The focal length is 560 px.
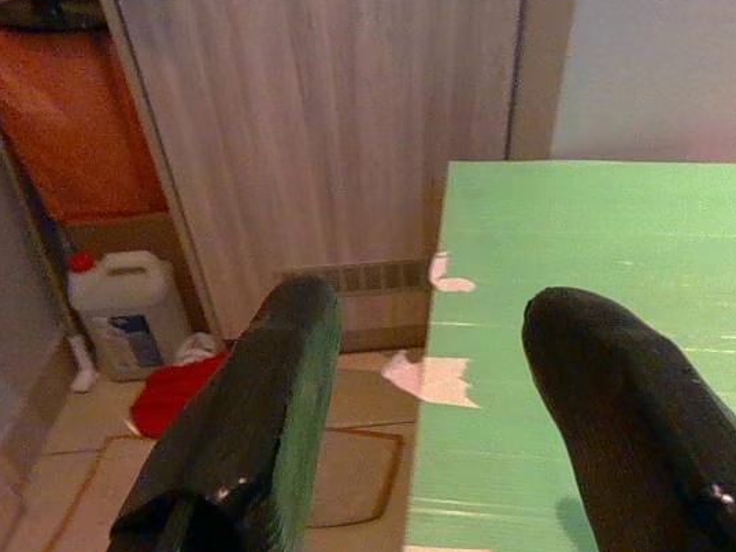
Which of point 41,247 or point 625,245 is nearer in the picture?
point 625,245

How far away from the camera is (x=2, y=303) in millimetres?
897

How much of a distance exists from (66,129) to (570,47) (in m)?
0.72

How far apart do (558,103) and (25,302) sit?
889mm

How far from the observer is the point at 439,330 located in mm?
455

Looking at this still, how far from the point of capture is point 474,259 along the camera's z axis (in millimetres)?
523

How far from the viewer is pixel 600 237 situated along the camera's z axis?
532 millimetres

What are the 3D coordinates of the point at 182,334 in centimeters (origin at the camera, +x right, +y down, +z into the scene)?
(-33.7, 10.8, 103.7)

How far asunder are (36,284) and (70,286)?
0.09m

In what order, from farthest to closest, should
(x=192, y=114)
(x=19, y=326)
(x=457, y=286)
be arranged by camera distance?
(x=19, y=326) > (x=192, y=114) > (x=457, y=286)

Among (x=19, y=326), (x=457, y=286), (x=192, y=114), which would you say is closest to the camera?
(x=457, y=286)

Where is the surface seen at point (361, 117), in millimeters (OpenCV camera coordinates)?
(-10, -228, 797)

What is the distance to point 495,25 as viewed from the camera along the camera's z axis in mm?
726

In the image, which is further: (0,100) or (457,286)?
(0,100)

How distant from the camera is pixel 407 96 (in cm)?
78.1

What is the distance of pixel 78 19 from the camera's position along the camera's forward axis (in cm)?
79.0

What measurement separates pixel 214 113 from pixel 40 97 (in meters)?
0.27

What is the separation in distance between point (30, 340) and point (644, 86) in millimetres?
999

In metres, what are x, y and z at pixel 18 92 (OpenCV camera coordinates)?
(-0.502, -0.265, 0.816)

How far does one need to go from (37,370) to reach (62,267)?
0.18 m

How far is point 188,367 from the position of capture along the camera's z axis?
102.5 centimetres

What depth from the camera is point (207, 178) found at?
2.750 feet
